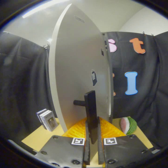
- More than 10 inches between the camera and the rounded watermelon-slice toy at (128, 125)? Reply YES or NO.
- YES
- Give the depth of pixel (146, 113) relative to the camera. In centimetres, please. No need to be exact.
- 78 centimetres
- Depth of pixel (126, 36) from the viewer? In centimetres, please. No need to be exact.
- 73 centimetres
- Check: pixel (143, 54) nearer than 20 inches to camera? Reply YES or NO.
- NO
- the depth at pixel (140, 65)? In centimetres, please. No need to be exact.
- 75 centimetres
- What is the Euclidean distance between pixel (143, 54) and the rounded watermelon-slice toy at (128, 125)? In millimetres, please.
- 1011 millimetres
